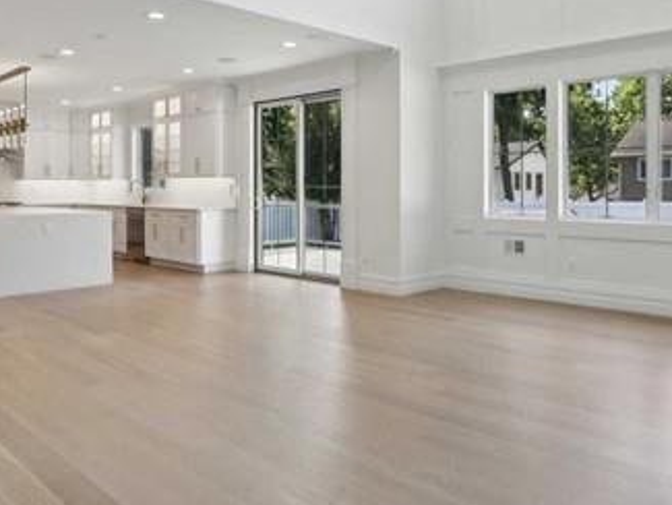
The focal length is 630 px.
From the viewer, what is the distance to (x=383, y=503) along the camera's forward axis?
7.94ft

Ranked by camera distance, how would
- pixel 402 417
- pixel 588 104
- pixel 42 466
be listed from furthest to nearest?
1. pixel 588 104
2. pixel 402 417
3. pixel 42 466

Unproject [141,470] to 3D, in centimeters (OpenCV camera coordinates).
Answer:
(-80, 88, 270)

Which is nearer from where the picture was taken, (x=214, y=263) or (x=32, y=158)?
(x=214, y=263)

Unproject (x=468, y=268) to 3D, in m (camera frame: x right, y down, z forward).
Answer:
(1.49, 0.15, 7.09)

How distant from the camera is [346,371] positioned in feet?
13.4

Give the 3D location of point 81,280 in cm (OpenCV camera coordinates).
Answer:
(-292, 29, 734)

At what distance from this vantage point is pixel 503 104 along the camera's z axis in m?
6.73

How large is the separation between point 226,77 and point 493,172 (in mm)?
3974

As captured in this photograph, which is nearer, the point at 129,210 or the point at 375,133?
the point at 375,133

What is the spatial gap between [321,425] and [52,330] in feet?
9.92

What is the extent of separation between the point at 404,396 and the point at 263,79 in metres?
5.83

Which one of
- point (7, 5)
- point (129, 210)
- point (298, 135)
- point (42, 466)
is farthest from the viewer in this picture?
point (129, 210)

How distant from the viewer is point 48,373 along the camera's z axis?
4046mm

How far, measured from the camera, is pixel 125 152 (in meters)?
11.1

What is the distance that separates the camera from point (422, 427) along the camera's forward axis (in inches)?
124

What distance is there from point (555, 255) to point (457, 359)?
8.27ft

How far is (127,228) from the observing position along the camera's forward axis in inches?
411

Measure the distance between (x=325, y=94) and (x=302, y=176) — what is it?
1136 mm

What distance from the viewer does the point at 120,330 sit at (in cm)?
523

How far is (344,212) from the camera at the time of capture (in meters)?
7.38

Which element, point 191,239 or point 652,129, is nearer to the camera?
point 652,129

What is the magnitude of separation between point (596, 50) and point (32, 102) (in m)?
9.35
